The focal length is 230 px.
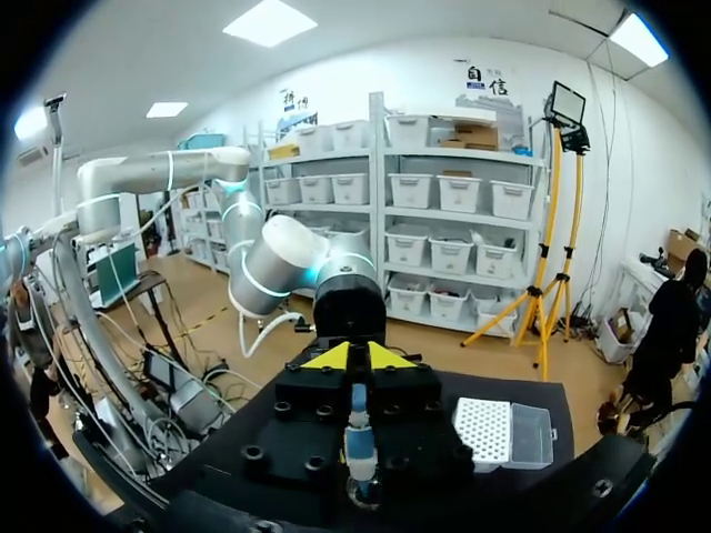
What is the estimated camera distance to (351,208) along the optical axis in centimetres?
170.4

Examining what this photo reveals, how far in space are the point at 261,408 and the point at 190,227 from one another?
153.01 inches

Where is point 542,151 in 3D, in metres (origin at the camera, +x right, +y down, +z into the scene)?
(1.225, -0.725, 1.088)

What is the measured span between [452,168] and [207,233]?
122.56 inches

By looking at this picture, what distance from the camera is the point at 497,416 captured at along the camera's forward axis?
0.280m

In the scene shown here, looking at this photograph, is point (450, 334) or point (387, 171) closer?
point (387, 171)

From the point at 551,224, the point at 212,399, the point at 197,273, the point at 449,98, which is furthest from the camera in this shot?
the point at 197,273

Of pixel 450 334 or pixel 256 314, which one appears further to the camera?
pixel 450 334

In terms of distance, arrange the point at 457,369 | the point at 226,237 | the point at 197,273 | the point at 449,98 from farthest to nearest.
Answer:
the point at 197,273 > the point at 449,98 > the point at 457,369 > the point at 226,237

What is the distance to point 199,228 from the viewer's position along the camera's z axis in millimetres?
2970

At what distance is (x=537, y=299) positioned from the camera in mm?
1174

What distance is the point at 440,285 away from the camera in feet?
6.054

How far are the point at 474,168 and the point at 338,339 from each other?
1864mm

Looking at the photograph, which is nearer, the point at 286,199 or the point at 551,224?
the point at 551,224

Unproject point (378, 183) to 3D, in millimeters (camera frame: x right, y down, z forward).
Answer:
(126, -523, 1557)

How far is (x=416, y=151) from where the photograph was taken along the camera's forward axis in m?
1.374

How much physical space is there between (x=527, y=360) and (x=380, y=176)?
1.724 metres

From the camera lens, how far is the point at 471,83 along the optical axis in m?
1.403

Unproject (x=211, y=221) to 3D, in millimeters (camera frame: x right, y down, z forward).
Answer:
(-1989, -512, 2669)

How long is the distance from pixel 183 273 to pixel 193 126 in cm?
282.8

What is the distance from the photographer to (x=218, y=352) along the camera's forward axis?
1496mm

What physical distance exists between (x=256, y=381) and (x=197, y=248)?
297.2cm

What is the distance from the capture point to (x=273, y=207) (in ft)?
6.630
